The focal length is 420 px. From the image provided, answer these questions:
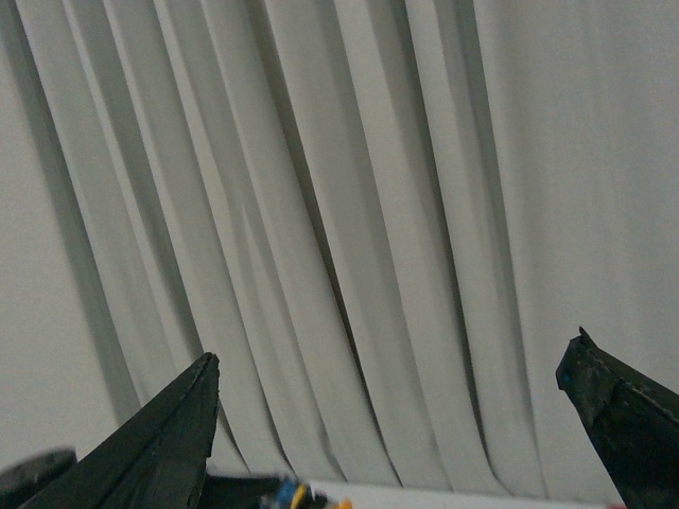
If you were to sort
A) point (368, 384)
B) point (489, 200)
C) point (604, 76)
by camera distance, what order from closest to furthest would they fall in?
point (604, 76) < point (489, 200) < point (368, 384)

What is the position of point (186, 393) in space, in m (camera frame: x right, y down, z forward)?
(-0.030, 0.026, 0.082)

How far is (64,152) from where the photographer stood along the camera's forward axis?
844 millimetres

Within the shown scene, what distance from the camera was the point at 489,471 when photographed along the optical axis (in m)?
0.603

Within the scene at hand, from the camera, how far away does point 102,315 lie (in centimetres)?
93.9

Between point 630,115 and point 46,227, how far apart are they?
1021 millimetres

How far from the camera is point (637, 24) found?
0.388 metres

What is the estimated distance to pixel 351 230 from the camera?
0.580 m

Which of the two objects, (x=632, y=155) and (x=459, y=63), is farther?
(x=459, y=63)

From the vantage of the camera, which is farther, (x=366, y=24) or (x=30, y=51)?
(x=30, y=51)

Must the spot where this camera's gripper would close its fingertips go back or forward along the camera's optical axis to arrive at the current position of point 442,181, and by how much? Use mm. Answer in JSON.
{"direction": "forward", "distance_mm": 398}

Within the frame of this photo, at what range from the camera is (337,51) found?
0.523 m

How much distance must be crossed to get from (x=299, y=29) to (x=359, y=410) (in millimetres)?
556

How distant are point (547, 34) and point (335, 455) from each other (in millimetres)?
681

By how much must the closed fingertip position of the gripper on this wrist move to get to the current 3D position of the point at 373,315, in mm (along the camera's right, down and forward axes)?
(40, 58, 508)

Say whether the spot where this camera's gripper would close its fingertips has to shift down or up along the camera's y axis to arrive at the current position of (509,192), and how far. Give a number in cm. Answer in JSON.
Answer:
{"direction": "up", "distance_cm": 9.7}

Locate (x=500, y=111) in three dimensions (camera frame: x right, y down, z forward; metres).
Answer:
(0.169, -0.157, 0.445)

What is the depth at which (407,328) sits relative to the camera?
23.72 inches

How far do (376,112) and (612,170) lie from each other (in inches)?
10.22

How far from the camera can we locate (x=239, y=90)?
576 mm

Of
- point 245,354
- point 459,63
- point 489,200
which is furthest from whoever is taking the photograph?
point 245,354

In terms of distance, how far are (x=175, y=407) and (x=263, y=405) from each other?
2.478 feet

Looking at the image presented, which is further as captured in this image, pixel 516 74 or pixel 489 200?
pixel 489 200

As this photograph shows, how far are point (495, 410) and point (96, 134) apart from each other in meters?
0.842

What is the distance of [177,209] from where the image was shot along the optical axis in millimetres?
746

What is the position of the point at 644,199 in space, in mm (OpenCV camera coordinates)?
(308, -61, 424)

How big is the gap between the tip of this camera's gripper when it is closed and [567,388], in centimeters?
4.8
